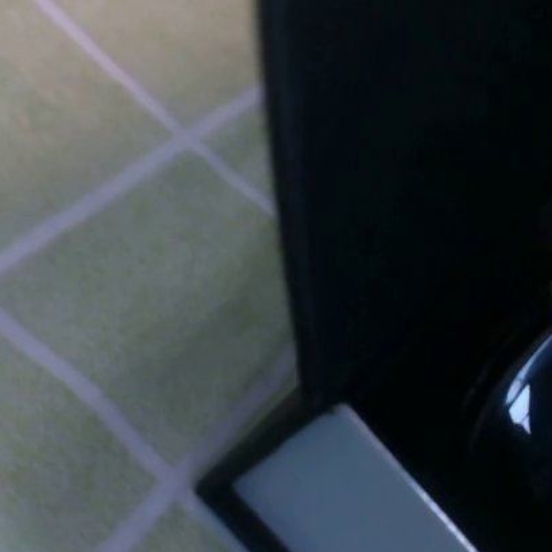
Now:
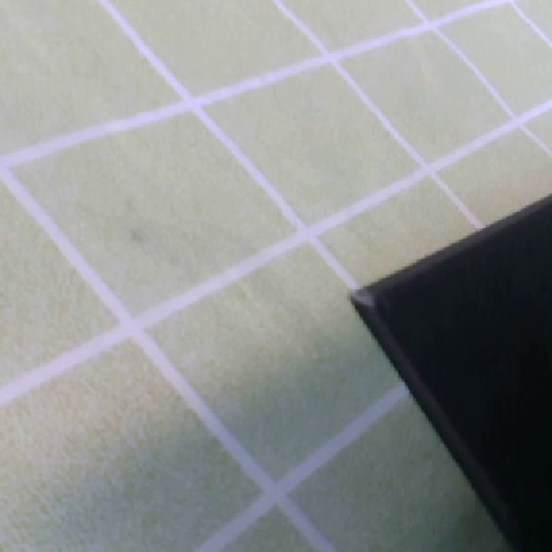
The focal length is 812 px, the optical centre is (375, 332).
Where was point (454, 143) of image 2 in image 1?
out of view
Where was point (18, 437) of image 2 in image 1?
out of view
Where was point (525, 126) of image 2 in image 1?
out of view
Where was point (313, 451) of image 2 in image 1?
[19, 235]
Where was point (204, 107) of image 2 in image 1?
out of view
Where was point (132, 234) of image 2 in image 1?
out of view
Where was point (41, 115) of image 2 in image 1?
out of view
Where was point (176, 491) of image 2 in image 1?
out of view
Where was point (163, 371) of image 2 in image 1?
out of view
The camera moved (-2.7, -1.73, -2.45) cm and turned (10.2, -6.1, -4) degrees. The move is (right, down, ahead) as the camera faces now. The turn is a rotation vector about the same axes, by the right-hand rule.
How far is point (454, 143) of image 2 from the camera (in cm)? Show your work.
Same point in image 1: out of view, so can't triangulate
Depth by eye ≈ 21.9 cm
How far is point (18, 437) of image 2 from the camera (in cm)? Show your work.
Same point in image 1: out of view, so can't triangulate
Depth by eye ≈ 12.8 cm
